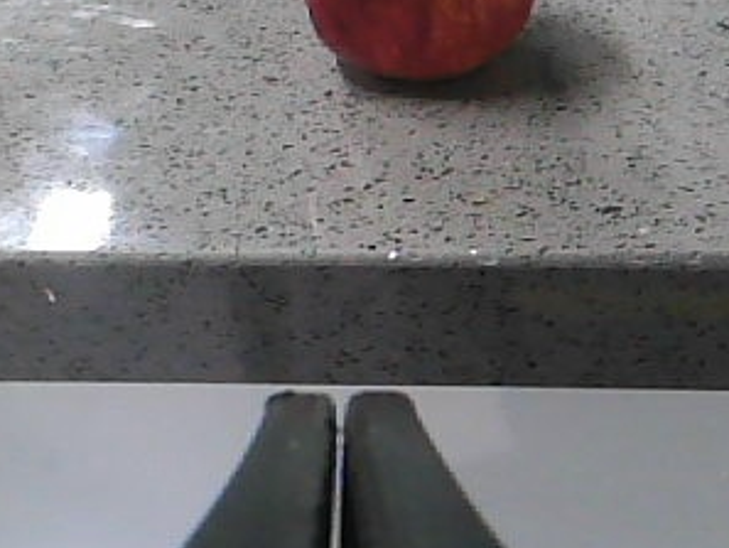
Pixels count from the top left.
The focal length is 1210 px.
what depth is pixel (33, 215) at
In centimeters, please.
Approx. 28.9 cm.
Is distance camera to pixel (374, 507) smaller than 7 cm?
No.
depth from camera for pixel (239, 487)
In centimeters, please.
Approx. 9.5 cm.
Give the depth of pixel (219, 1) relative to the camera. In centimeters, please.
Approx. 38.4 cm.
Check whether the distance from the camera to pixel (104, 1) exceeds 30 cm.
Yes.
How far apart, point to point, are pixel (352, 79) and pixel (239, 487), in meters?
Approx. 0.254 m.
